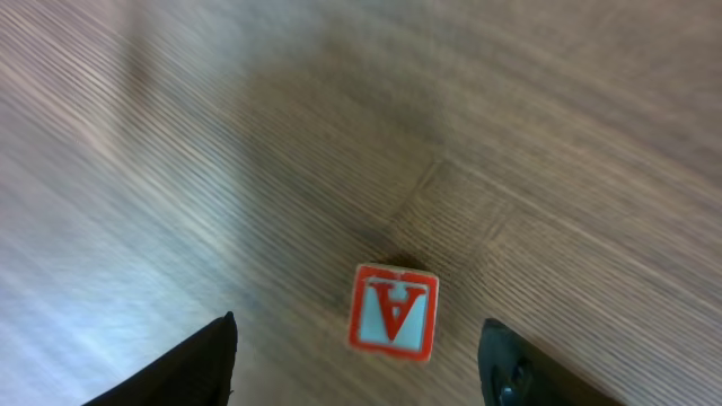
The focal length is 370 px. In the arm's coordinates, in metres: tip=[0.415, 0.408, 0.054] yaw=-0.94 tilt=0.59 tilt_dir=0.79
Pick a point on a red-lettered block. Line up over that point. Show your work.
Red-lettered block: at (395, 291)
Spot straight below the gripper: (367, 316)
Offset right in the picture: about 0.010 m
Offset up in the picture: about 0.008 m
Picture right, in the arm's axes = (cos(yaw), sin(yaw)) = (cos(-0.94), sin(-0.94)) = (0.590, -0.808)
Picture up, in the arm's axes = (-sin(yaw), cos(yaw)) = (0.808, 0.590)
Move = offset right * picture right + offset up * picture up = 0.010 * (0.590, -0.808) + 0.008 * (0.808, 0.590) = (0.012, -0.003) m
Goal = tip + move = (0.415, 0.408) + (0.012, -0.003) = (0.427, 0.405) m
Length of the move = sqrt(0.012^2 + (-0.003)^2) = 0.012 m
Lined up before moving (within 0.02 m)? 0.012 < 0.02, so yes
